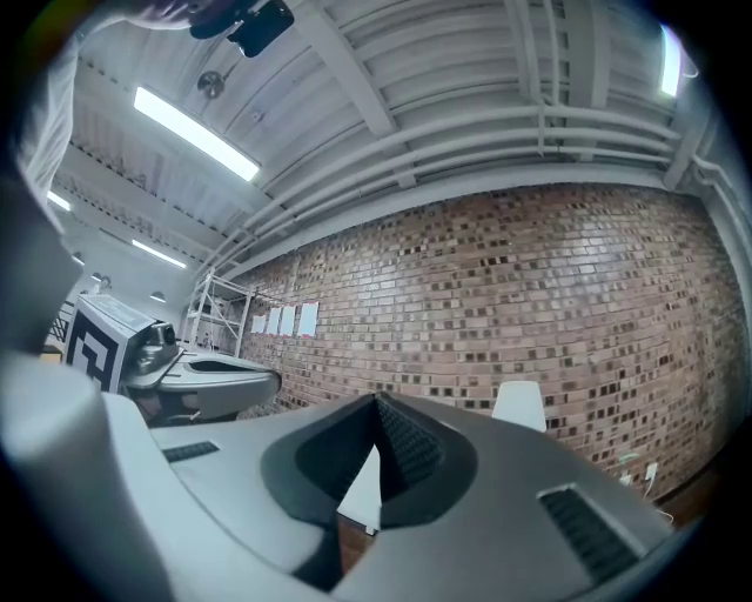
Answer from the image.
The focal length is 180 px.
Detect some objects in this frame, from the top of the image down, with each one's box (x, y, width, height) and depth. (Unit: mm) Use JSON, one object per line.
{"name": "white metal rack", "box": [181, 268, 73, 89], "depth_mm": 2019}
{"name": "white paper sheet", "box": [297, 302, 21, 35], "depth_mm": 1407}
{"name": "white paper sheet", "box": [278, 306, 18, 31], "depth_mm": 1544}
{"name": "white paper sheet", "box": [266, 307, 15, 29], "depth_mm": 1708}
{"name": "white paper sheet", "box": [251, 315, 15, 19], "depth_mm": 1834}

